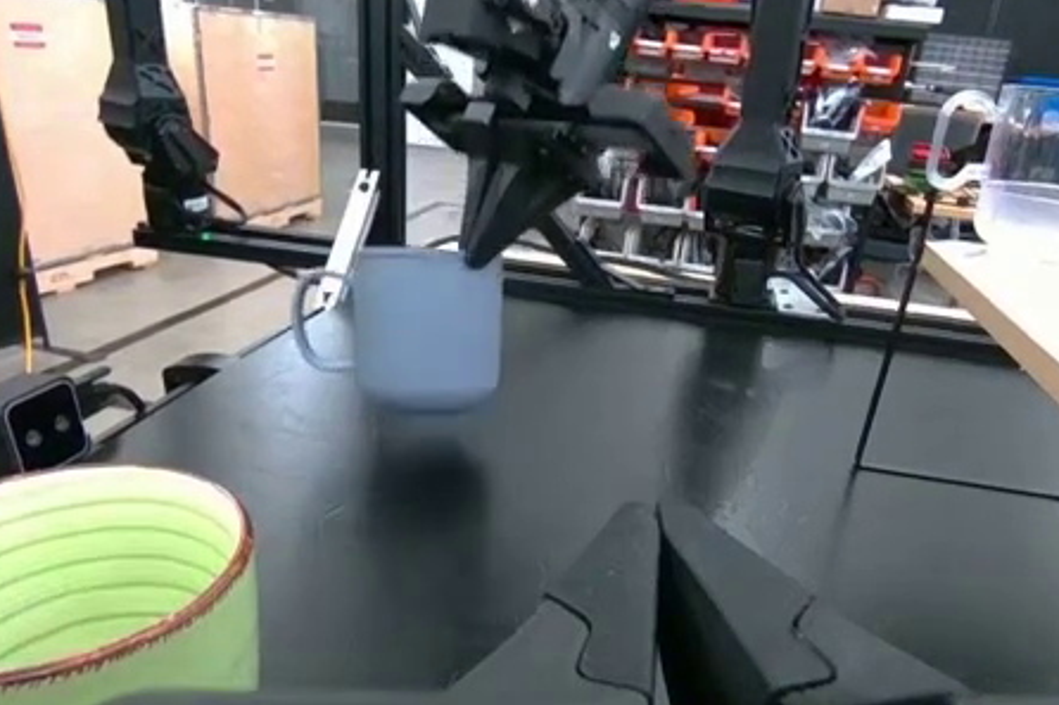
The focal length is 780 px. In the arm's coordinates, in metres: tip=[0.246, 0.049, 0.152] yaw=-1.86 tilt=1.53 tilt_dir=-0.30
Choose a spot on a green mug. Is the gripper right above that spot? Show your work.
Green mug: pixel (53, 596)
Where the gripper would land: below the image
Gap right in the image: about -0.151 m
Gap up in the image: about 0.082 m
Image right, in the arm's axes = (cos(yaw), sin(yaw)) = (cos(-1.86), sin(-1.86)) = (-0.285, -0.958)
Image up, in the arm's axes = (-sin(yaw), cos(yaw)) = (0.958, -0.285)
Move = gap right * image right + gap up * image up = -0.151 * (-0.285, -0.958) + 0.082 * (0.958, -0.285) = (0.122, 0.121) m
New position = tip + move = (0.246, 0.049) + (0.122, 0.121) = (0.368, 0.170) m
Length of the move = sqrt(0.122^2 + 0.121^2) = 0.172 m
Lined up (within 0.02 m)? 0.172 >= 0.02, so no
